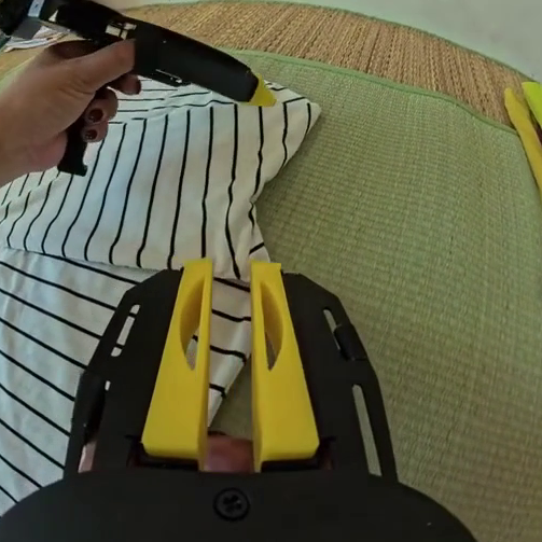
[INFO] the spot at (429, 69)/the spot at (461, 339) farther from lens: spot at (429, 69)
[INFO] Euclidean the spot at (185, 191)–the spot at (349, 271) (centimeters): 15.9
[INFO] the spot at (226, 276) z-depth (centimeters): 22.2
[INFO] camera-to-spot at (152, 265) distance (centimeters): 22.5
[INFO] distance camera to the spot at (185, 191) (centimeters): 26.3
[INFO] the spot at (349, 271) camera range (centimeters): 23.3
[INFO] the spot at (177, 458) depth value (centimeters): 5.6
